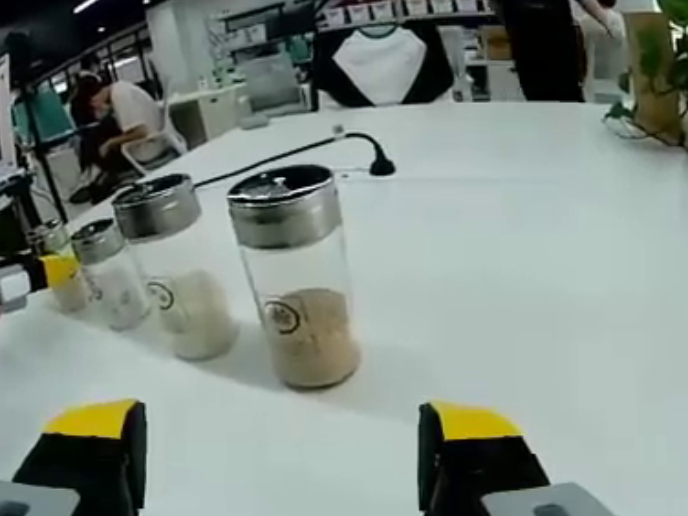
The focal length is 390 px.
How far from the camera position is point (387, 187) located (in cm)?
48.5

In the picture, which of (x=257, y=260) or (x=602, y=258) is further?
(x=602, y=258)

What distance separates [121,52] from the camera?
4.778m

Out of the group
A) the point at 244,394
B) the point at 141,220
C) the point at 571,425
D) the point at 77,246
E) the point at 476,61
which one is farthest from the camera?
the point at 476,61

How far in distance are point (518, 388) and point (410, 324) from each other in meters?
0.090

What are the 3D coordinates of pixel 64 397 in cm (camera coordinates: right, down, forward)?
(-20.0, 10.9, 21.6)

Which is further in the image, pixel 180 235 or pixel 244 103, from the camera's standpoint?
pixel 244 103

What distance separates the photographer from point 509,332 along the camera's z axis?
0.782ft

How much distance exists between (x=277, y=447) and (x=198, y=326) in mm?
97

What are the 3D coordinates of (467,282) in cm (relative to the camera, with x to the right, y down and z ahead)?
(9.7, 2.0, 29.3)

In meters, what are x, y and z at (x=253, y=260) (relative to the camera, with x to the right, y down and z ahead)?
(-0.043, 0.001, 0.180)

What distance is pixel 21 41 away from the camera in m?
1.134

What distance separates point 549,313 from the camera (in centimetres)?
24.5

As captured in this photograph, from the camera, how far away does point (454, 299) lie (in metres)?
0.278

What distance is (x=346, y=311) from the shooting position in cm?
20.6

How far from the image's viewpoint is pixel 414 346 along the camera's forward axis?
24.3cm

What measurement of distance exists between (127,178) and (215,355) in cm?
223.4

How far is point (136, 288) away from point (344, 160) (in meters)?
0.411

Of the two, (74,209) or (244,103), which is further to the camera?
(244,103)

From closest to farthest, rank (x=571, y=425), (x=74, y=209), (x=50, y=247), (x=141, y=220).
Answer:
(x=571, y=425)
(x=141, y=220)
(x=50, y=247)
(x=74, y=209)

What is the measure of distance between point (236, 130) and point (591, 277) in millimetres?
1005

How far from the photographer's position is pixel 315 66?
3.850ft

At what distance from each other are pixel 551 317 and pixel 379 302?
12.9cm
